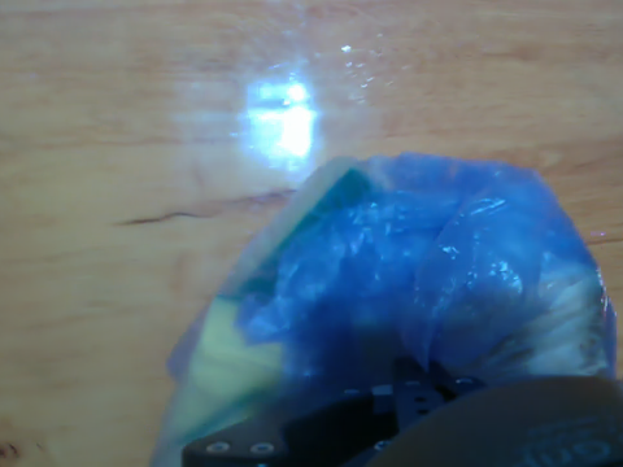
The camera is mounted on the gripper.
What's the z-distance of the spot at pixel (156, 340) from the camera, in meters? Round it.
About 0.45 m
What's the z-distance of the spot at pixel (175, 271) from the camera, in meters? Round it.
About 0.45 m
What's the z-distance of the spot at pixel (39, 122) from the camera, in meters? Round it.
About 0.44 m
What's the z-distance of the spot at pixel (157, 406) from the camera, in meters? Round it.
About 0.46 m
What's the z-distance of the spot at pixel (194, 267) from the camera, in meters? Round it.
About 0.45 m
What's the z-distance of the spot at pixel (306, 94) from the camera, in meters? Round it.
About 0.44 m
